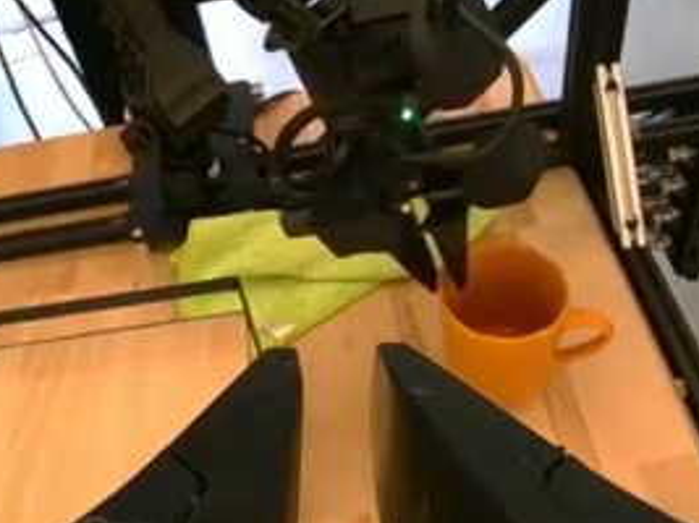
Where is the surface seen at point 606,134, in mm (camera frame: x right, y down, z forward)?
(217, -109, 748)

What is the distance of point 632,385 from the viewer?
65.9 cm

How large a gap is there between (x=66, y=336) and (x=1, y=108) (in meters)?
2.104

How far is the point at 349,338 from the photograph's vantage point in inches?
27.85

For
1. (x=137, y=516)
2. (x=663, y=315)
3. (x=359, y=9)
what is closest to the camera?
(x=137, y=516)

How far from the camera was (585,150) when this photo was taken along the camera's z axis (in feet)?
2.603

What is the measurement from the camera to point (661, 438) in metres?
0.628

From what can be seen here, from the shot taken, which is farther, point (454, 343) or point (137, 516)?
point (454, 343)

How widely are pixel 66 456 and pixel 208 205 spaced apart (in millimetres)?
344

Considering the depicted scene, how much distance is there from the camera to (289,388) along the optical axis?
91mm

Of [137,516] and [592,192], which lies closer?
[137,516]

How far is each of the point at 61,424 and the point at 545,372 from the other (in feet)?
1.115

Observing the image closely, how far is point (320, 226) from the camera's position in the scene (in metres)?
0.543

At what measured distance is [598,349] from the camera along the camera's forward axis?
683mm

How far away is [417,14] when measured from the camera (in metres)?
0.460

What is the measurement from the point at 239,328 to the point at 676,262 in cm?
58.1

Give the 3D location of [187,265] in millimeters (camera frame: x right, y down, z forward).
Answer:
(-149, 3, 760)

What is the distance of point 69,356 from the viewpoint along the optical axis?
536mm

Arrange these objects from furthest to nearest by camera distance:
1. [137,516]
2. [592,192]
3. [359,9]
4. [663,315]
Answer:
[592,192] → [663,315] → [359,9] → [137,516]

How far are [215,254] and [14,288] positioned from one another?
0.203 metres

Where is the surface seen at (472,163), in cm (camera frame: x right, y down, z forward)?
(7.3, -6.0, 52.7)

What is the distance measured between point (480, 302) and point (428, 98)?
0.211 metres

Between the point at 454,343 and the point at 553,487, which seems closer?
the point at 553,487
